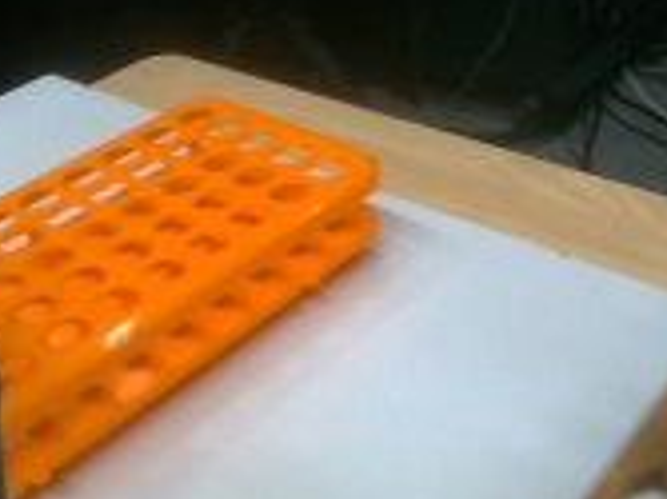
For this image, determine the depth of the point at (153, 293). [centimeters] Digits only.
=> 31.9
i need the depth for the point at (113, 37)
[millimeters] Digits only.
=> 1518
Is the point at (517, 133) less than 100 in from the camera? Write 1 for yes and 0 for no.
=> 1
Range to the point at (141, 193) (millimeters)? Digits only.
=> 378
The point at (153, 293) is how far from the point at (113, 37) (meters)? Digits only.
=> 1.294
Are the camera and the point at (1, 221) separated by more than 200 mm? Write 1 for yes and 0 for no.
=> 1
